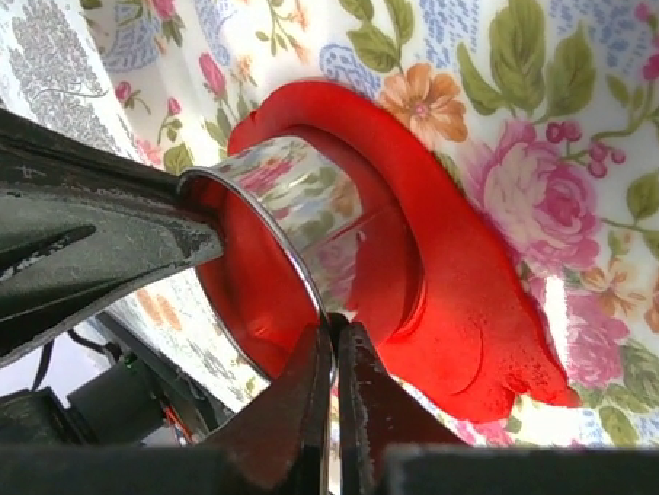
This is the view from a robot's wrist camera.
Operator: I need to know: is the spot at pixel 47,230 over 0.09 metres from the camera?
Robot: yes
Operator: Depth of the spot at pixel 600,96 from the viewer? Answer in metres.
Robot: 0.102 metres
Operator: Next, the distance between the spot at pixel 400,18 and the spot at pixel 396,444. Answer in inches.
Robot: 3.4 inches
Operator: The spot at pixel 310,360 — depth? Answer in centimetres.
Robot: 11.3 centimetres
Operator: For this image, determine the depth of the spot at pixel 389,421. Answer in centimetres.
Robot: 8.6 centimetres
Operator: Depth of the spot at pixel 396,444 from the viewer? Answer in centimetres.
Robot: 7.7 centimetres
